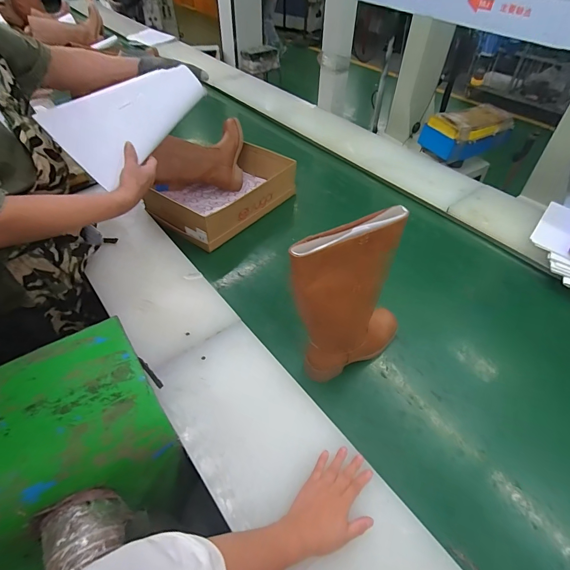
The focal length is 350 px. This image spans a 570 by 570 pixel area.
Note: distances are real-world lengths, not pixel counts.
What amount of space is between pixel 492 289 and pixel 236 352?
77.7cm

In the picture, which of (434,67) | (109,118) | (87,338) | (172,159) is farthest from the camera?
(434,67)

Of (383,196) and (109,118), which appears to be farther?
(383,196)

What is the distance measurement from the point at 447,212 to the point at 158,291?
3.254 feet

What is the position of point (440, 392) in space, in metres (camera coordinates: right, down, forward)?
(0.352, 0.243, 0.780)

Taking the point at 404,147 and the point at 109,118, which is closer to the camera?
the point at 109,118

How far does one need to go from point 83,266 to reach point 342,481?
31.06 inches

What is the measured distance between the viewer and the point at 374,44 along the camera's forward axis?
2.178 m

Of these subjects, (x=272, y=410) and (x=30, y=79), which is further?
(x=30, y=79)

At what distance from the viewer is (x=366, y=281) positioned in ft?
1.960

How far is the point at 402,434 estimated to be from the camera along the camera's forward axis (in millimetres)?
711

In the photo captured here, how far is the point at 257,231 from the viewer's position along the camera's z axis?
1177 mm

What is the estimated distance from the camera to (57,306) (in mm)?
851

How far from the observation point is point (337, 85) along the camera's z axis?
1.657 metres

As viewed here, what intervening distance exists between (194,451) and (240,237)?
0.688 m

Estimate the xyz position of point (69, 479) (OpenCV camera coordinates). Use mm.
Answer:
(-339, 306, 543)

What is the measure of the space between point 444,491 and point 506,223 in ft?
2.833

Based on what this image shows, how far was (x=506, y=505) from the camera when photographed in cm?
61.5

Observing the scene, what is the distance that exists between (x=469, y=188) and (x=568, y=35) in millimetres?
884

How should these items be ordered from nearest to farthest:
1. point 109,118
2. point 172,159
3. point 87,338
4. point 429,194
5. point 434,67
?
point 87,338 < point 109,118 < point 172,159 < point 429,194 < point 434,67

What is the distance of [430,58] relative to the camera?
141.5 centimetres

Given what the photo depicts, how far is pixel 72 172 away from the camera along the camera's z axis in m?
1.085

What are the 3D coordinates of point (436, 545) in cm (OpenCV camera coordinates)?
(24.3, 42.0, 55.6)
